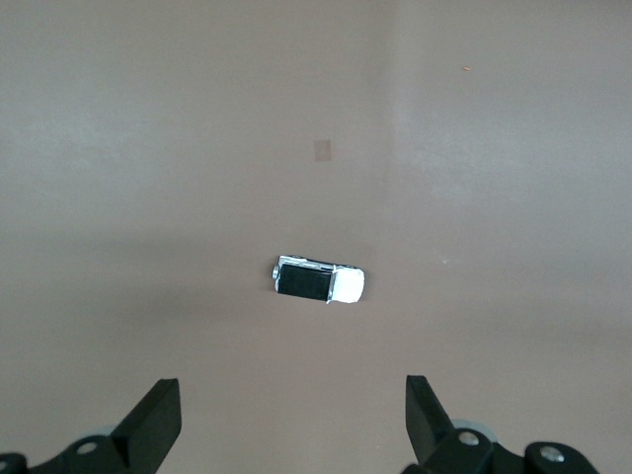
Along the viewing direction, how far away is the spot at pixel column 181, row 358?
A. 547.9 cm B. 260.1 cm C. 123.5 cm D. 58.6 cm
D
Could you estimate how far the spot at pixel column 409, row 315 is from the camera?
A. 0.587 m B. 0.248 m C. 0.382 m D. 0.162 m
A
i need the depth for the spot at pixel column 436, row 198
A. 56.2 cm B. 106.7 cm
A
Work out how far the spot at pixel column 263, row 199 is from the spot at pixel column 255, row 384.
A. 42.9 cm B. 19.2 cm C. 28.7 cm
C
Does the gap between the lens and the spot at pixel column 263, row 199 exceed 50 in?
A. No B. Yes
A
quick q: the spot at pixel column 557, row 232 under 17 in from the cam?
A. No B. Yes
A
